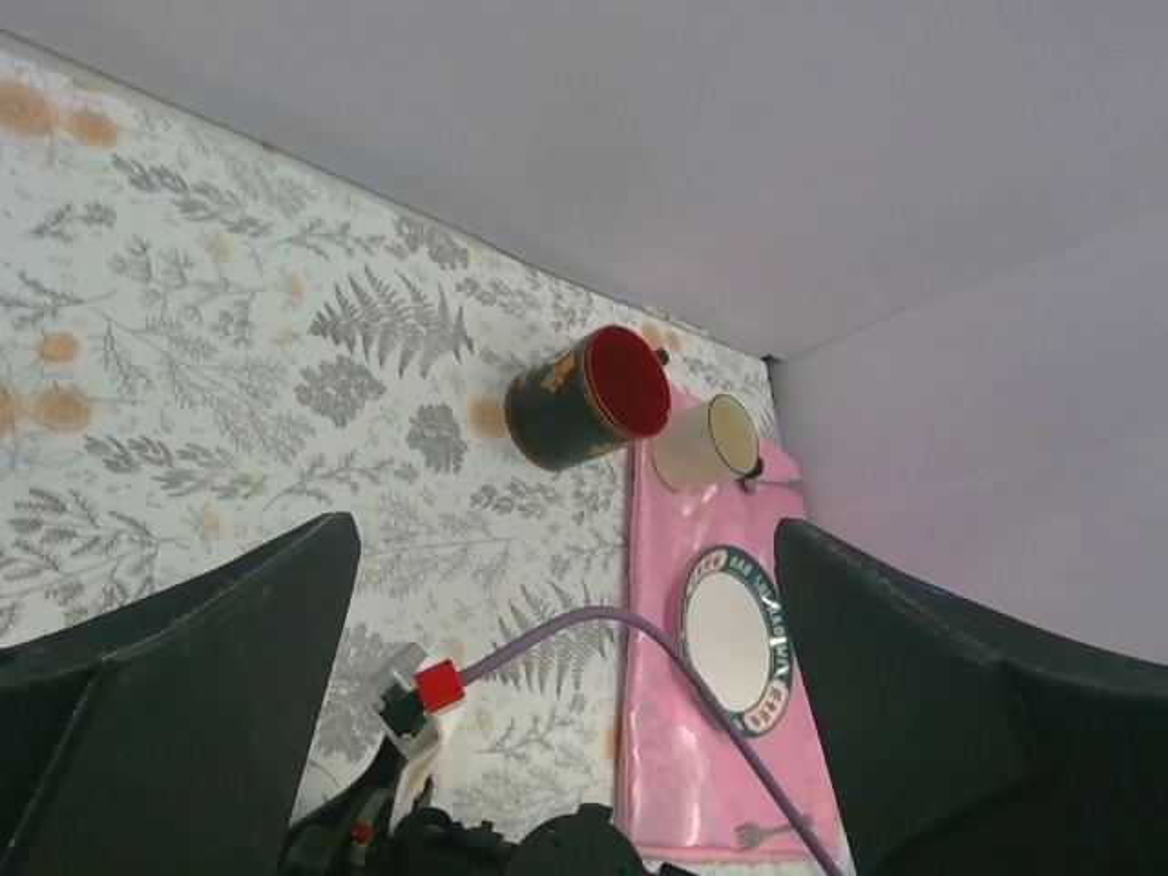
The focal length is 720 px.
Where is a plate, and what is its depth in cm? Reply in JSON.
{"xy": [736, 643], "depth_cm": 77.7}
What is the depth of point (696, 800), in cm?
66.0
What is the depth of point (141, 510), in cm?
43.1
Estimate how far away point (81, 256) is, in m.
0.45
